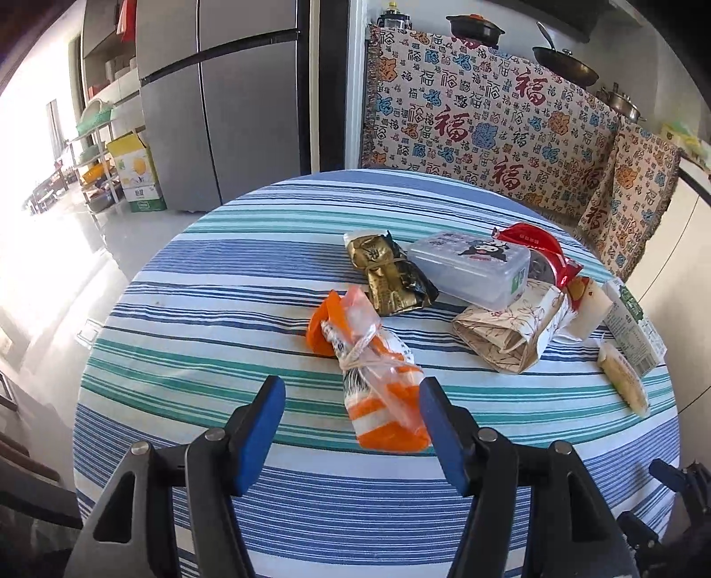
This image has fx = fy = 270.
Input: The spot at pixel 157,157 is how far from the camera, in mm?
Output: 1030 millimetres
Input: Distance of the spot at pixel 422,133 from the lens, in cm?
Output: 80.7 centimetres
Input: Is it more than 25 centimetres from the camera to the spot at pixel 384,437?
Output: no
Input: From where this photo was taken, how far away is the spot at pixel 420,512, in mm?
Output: 121 millimetres
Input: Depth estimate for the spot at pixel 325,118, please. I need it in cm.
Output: 79.7 centimetres
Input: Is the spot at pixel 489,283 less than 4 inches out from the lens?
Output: no
